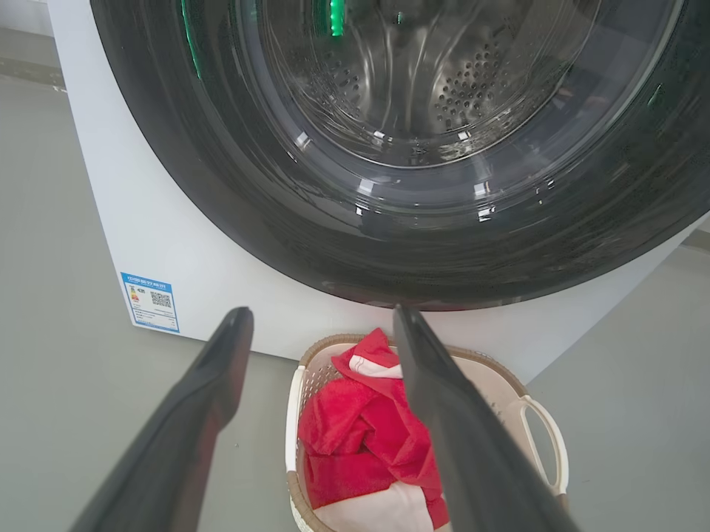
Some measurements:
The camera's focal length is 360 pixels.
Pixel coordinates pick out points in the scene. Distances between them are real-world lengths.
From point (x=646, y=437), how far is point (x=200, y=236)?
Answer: 74.9 cm
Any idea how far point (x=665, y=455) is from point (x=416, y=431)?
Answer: 53.2 cm
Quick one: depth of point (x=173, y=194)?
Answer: 34.4 cm
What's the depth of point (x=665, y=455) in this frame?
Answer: 60.1 cm
